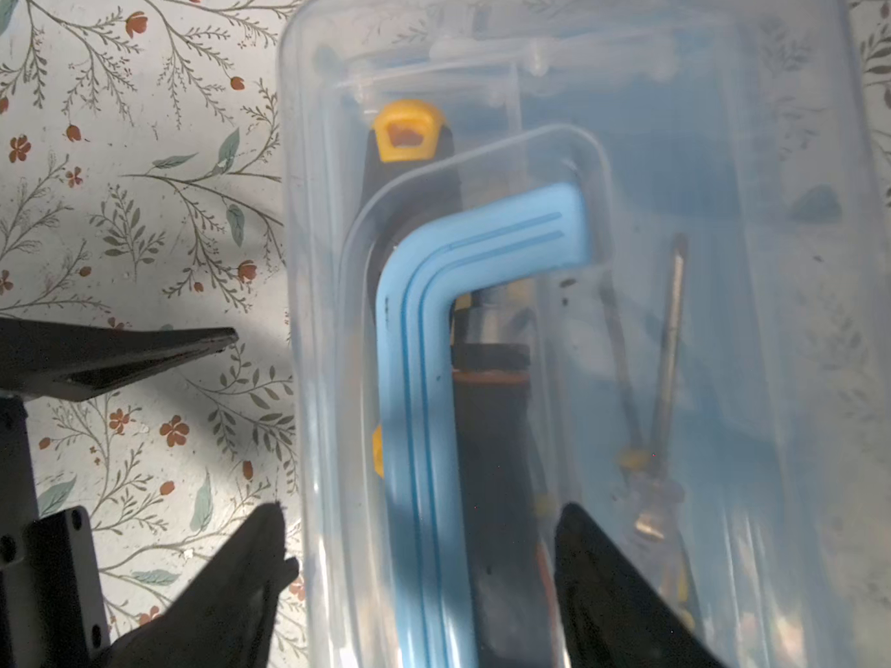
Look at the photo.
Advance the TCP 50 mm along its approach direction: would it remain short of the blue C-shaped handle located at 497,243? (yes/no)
No.
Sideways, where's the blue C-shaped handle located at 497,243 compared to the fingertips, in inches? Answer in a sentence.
The left-right offset of the blue C-shaped handle located at 497,243 with respect to the end effector is 0.8 in to the right.
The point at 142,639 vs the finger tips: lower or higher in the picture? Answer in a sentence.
In the picture, the point at 142,639 appears lower than the finger tips.
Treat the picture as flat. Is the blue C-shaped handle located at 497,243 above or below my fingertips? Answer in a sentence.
The blue C-shaped handle located at 497,243 appears above the fingertips in the picture.
